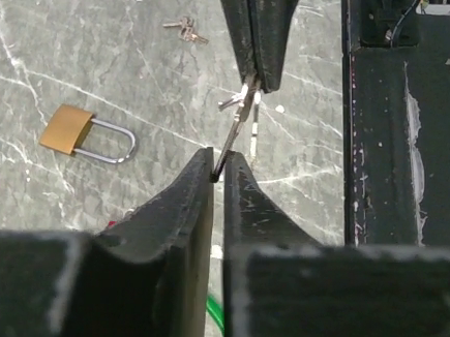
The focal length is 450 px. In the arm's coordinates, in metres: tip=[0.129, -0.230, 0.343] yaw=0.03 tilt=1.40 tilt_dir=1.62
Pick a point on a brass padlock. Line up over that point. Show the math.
Brass padlock: pixel (71, 121)
Going straight down, the gripper lands at: (275, 292)
Gap right in the image: about -0.235 m
Gap up in the image: about 0.189 m
Image right, in the arm's axes = (cos(yaw), sin(yaw)) = (cos(0.03), sin(0.03)) = (1.000, 0.030)
Image up, in the arm's axes = (-sin(yaw), cos(yaw)) = (-0.030, 1.000)
Move = gap right * image right + gap up * image up = -0.235 * (1.000, 0.030) + 0.189 * (-0.030, 1.000) = (-0.241, 0.182) m
Target = tip + move = (0.129, -0.230) + (-0.241, 0.182) = (-0.112, -0.048) m
Distance to move = sqrt((-0.241)^2 + 0.182^2) = 0.302 m
Lined up before the move (within 0.02 m)? 0.302 >= 0.02, so no
